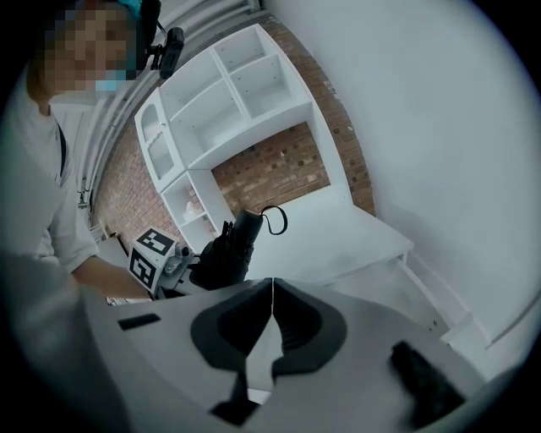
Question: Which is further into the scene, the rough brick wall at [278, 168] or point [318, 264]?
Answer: rough brick wall at [278, 168]

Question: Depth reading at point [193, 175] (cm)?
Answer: 63.6

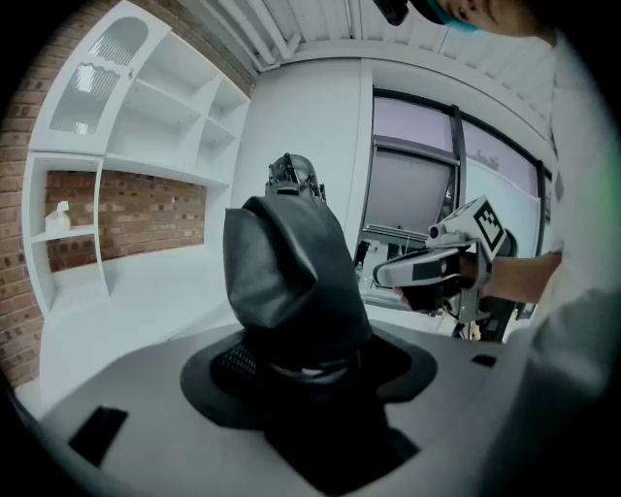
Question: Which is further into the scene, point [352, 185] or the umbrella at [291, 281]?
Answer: point [352, 185]

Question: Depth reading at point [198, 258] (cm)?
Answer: 81.3

